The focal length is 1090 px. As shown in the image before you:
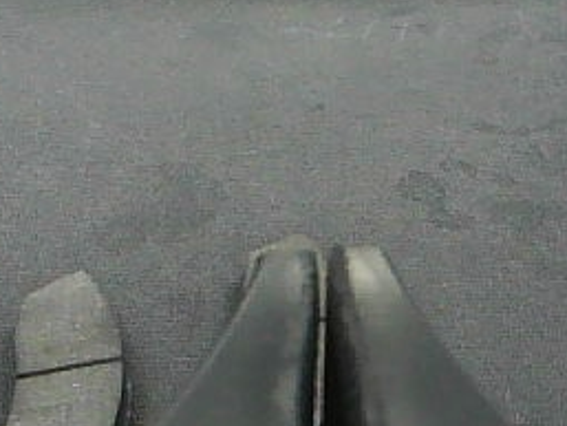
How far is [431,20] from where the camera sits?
603 mm

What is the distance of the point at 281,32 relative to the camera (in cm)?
60.0

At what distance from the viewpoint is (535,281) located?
15.95 inches

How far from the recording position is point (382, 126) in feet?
1.659

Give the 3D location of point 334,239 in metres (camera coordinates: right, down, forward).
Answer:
(0.020, 0.010, 0.431)

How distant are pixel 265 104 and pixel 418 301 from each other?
16.3 cm

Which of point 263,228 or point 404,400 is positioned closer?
point 404,400

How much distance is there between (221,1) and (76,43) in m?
0.094

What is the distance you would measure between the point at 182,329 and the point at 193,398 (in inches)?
12.10

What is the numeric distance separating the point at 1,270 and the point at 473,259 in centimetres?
17.9

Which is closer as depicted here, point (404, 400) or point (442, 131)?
point (404, 400)

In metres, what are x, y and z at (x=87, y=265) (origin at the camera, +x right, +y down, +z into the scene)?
(-0.075, 0.020, 0.426)

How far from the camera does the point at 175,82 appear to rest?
55.0cm

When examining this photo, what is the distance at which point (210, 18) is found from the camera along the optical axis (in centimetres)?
61.7

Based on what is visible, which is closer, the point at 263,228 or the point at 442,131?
the point at 263,228

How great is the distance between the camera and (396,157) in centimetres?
48.1

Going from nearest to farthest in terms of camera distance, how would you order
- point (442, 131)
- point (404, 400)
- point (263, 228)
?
point (404, 400) → point (263, 228) → point (442, 131)

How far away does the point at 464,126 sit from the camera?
1.648 ft

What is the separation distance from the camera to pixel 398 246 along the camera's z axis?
1.401 ft

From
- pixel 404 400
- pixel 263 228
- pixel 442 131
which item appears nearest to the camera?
pixel 404 400

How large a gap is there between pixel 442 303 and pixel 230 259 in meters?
0.083

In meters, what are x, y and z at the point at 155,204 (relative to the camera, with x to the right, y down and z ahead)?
(-0.053, -0.004, 0.460)

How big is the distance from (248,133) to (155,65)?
0.296 ft
